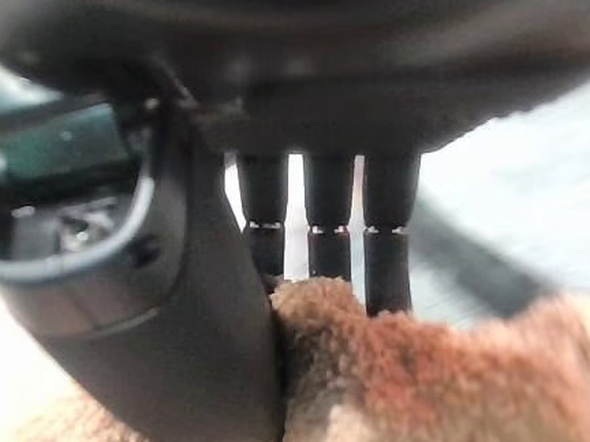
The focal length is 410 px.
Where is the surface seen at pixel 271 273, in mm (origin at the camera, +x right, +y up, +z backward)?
(-8, -18, -136)

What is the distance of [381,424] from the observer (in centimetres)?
7.3

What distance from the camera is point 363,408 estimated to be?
0.07 metres

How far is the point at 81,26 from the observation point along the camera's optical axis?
0.05 metres

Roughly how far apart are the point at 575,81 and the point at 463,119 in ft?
0.05

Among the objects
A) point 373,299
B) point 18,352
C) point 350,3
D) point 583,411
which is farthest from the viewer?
point 18,352

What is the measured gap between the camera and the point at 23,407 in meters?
0.09

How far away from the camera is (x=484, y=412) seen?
72 millimetres

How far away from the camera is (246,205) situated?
0.452 feet

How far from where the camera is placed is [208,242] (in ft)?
0.20

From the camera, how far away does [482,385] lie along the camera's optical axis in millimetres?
75

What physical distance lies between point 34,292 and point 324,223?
0.10m

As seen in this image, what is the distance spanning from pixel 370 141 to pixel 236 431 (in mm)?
59

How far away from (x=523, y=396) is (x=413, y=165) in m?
0.07

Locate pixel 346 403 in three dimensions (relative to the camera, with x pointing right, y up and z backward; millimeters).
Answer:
(10, -34, -75)

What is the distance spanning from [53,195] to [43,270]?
1.0 cm

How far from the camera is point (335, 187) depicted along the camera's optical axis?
0.13m

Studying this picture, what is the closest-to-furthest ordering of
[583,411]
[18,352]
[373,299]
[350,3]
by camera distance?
[350,3] < [583,411] < [373,299] < [18,352]

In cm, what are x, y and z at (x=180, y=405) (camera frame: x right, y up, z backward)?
(-1.9, -3.1, -6.8)

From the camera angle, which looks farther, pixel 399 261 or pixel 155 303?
pixel 399 261

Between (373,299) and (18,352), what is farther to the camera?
(18,352)
